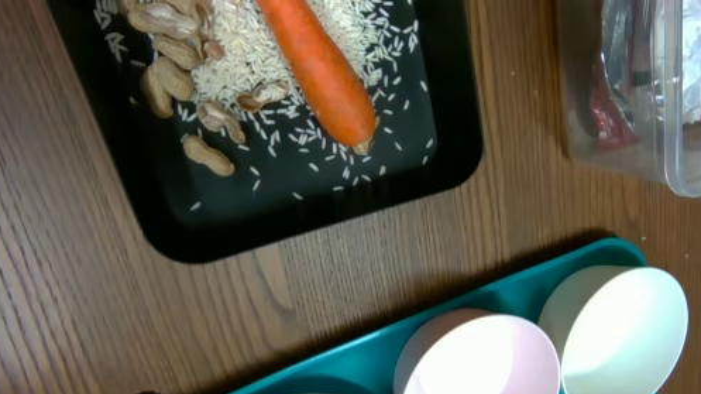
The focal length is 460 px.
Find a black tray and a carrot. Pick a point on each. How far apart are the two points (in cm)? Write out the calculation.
Black tray: pixel (247, 216), depth: about 26.5 cm
Carrot: pixel (337, 96), depth: about 23.6 cm
Offset in the image plane: about 8.1 cm
Depth offset = 26.5 - 23.6 = 2.9 cm
Total distance = sqrt(offset in the image plane^2 + depth offset^2) = sqrt(8.1^2 + 2.9^2) = 8.6 cm
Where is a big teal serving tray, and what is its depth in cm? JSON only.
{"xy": [350, 372], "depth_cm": 31.3}
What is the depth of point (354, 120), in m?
0.243
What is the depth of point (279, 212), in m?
0.269
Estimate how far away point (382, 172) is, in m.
0.286
